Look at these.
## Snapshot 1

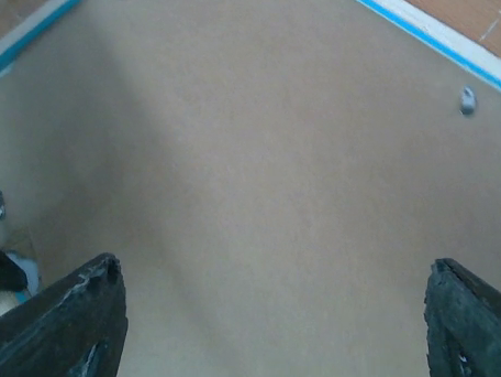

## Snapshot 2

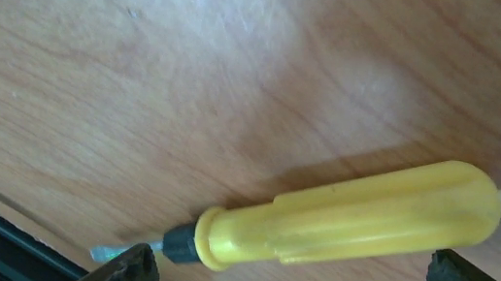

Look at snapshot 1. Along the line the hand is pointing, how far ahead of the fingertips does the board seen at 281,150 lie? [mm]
185mm
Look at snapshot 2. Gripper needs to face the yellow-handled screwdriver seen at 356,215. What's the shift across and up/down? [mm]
right: 15mm, then up: 11mm
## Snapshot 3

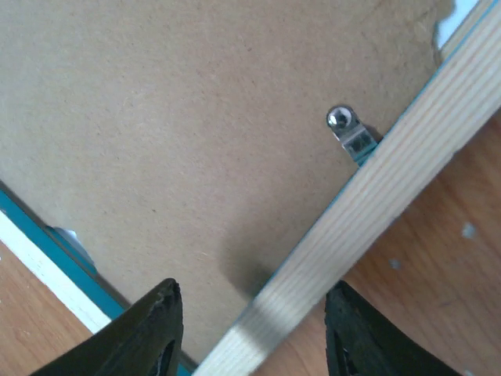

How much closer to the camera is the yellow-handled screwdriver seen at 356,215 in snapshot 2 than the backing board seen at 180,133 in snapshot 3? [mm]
24mm
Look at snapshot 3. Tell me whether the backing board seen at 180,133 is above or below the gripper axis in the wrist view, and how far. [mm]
up: 37mm
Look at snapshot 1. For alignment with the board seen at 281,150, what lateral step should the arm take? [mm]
right: 4mm
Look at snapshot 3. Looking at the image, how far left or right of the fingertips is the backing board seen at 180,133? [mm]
left: 29mm
